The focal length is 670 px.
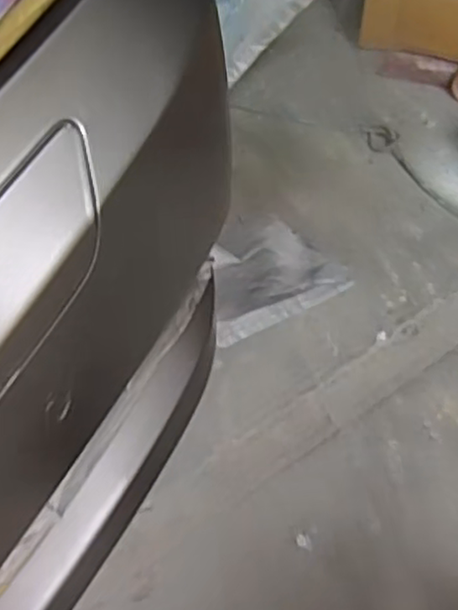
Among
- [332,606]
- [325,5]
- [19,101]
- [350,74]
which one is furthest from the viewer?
[325,5]

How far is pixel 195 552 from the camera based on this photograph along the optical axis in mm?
730

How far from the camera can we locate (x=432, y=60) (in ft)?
3.71

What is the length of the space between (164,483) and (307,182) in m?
0.49

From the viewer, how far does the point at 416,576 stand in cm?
71.9

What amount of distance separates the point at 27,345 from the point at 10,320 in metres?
0.02

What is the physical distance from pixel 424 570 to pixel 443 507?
70mm

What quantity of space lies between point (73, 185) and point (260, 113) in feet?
2.65

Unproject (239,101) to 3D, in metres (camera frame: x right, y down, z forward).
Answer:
(0.018, -0.340, 1.089)

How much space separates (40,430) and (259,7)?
721mm

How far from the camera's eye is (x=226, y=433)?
79.3 cm

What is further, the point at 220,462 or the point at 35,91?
the point at 220,462

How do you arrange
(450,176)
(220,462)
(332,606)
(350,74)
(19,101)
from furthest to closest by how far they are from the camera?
(350,74)
(450,176)
(220,462)
(332,606)
(19,101)

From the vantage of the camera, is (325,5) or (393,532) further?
(325,5)

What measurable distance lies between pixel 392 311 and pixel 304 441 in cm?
21.5

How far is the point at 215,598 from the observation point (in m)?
0.71

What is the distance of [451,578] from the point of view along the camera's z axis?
71.5 cm

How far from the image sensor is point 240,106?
1084 millimetres

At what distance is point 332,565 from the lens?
72.5cm

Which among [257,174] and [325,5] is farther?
[325,5]

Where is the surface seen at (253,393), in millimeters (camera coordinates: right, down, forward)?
(30, 102, 819)

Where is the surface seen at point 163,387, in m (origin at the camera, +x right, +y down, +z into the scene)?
(-0.053, 0.064, 0.553)

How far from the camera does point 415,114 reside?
107.8cm
